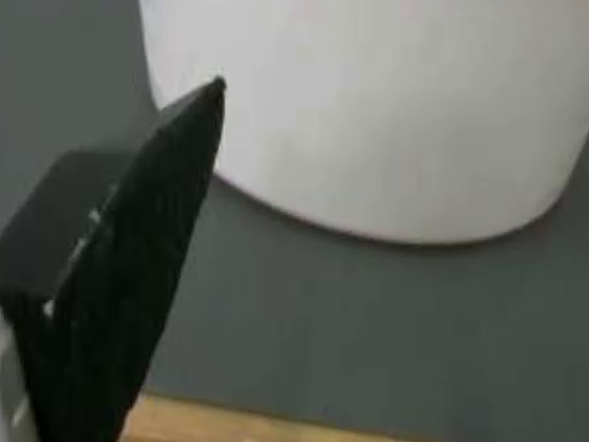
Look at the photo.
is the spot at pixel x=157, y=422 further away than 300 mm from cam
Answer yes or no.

no

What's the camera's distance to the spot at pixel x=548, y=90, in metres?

0.188 m

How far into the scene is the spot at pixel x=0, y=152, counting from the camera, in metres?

0.224 m

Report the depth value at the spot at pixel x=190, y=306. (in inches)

7.4 in

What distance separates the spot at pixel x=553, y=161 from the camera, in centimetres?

21.5 cm

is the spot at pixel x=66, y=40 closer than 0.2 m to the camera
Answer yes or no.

no

